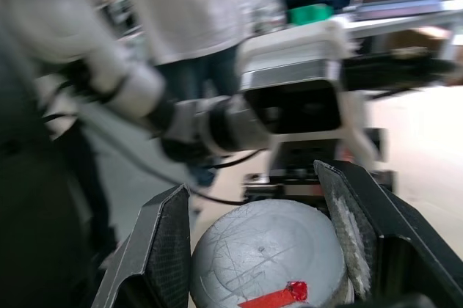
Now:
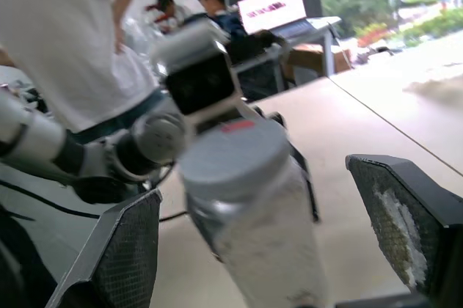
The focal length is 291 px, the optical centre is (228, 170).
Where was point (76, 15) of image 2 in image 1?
out of view
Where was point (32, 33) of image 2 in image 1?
out of view
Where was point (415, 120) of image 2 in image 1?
out of view
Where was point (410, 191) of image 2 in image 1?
on the gripper
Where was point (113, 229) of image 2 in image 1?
on the gripper
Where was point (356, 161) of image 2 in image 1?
on the gripper
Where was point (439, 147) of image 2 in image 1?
out of view
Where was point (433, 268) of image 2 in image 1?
on the gripper
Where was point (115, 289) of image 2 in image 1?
on the gripper
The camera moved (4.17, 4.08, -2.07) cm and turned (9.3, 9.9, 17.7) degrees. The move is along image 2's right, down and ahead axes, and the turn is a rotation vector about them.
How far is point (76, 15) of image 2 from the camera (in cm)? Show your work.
Same point in image 1: out of view, so can't triangulate
Depth by eye ≈ 92.1 cm
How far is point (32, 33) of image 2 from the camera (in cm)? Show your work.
Same point in image 1: out of view, so can't triangulate
Depth by eye ≈ 89.0 cm
